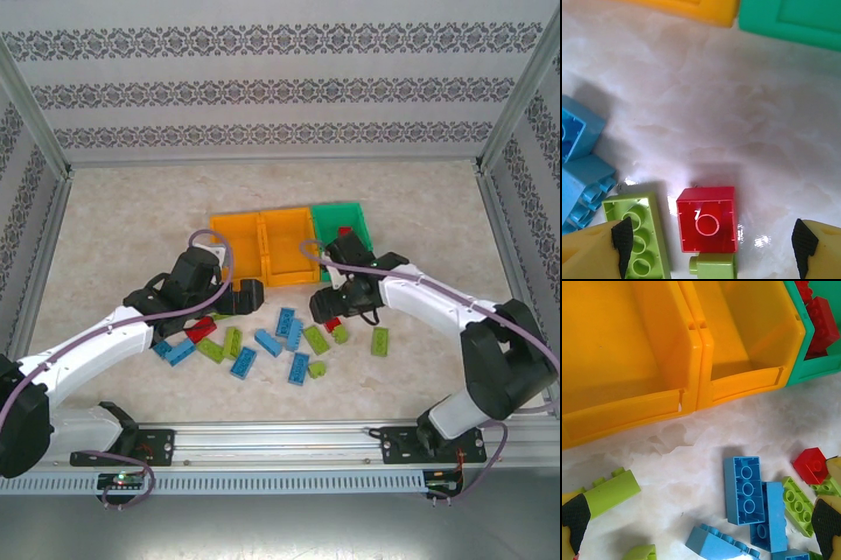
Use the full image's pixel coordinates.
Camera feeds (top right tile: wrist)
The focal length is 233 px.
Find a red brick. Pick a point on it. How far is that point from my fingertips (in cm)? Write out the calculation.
Where the fingertips would meet: pixel (711, 231), depth ≈ 9.3 cm
Red brick: pixel (706, 219), depth ≈ 13.1 cm
Forward = object depth - fingertip depth = 13.1 - 9.3 = 3.8 cm
Right of the fingertips ≈ -0.3 cm
Down from the fingertips ≈ 0.8 cm
Straight-line distance = sqrt(forward^2 + right^2 + down^2) = sqrt(3.8^2 + (-0.3)^2 + 0.8^2) = 3.9 cm
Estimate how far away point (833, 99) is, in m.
0.130
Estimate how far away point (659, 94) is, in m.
0.142
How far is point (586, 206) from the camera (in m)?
0.140
